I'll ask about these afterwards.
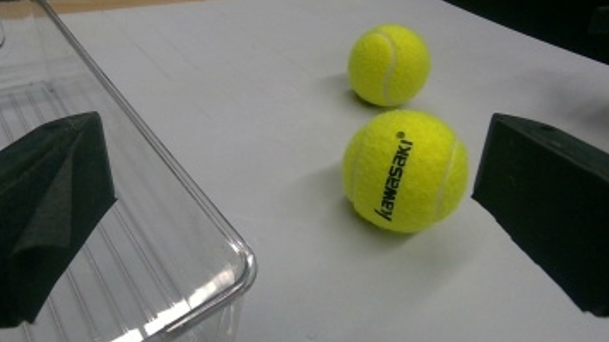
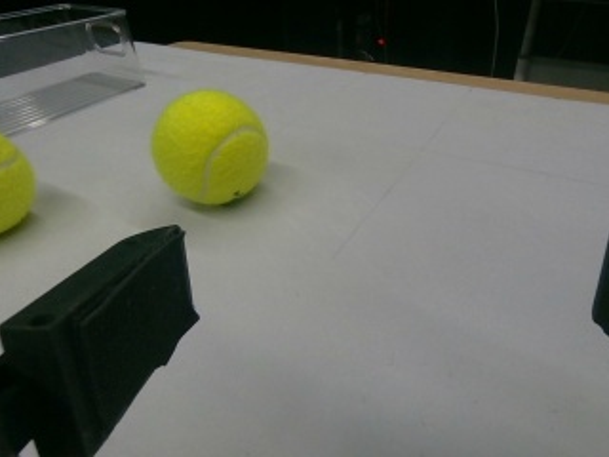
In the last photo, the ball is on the left.
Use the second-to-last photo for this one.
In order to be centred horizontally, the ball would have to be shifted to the left.
